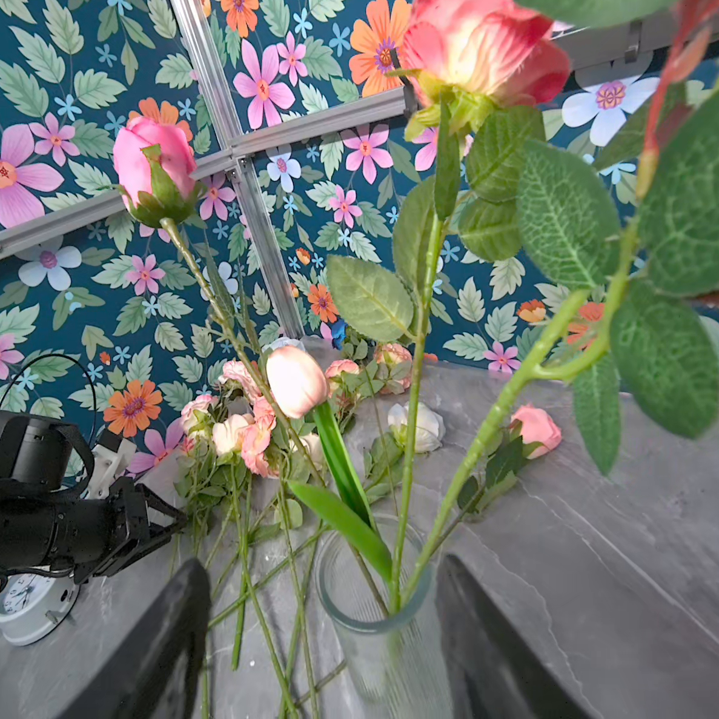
### Should the jaws be shifted right to match up with the stem at pixel [434, 232]? Yes or no?
yes

### From the tips of the fingers, how far forward along the approach axis is the stem at pixel [434, 232]?
0.146 meters

### Vertical misalignment, gripper frame, to the stem at pixel [434, 232]: how much and which way?
0.044 meters up

